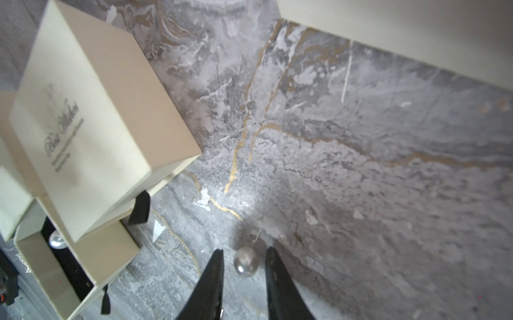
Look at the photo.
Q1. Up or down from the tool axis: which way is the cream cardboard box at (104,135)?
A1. up

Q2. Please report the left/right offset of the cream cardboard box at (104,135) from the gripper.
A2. 6.3 cm to the left

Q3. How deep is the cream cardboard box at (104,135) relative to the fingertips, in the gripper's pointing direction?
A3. around 1.1 cm

